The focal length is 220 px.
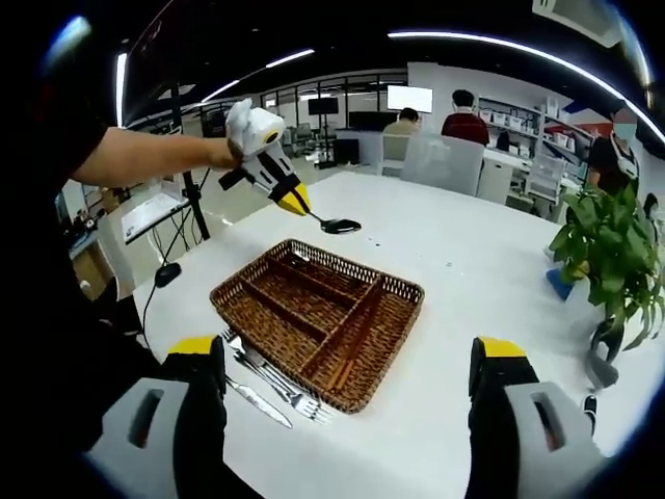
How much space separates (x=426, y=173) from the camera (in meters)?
1.108

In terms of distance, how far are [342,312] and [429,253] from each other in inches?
12.31

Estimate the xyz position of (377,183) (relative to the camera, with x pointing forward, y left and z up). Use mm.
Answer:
(1066, -166, 298)

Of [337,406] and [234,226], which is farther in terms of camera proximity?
[234,226]

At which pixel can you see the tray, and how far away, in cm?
[312,312], 40.1 cm

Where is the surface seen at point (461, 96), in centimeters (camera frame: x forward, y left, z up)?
(162.3, -118.8, 148.8)

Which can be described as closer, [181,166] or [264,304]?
[181,166]

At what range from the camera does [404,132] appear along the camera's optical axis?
6.633ft

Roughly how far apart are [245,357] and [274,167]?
1.073 feet

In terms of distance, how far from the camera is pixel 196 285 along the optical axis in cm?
46.9

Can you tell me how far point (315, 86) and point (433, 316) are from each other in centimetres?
672.9

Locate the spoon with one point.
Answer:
(339, 225)

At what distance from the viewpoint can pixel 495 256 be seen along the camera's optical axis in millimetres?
542

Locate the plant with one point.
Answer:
(608, 244)

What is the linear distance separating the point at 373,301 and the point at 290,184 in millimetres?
265

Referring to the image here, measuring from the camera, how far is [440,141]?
1022mm

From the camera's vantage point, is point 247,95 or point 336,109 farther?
point 247,95

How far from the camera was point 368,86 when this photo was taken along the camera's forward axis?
4973 millimetres

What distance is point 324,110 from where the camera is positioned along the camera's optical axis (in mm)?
3913

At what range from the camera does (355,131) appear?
4257 millimetres
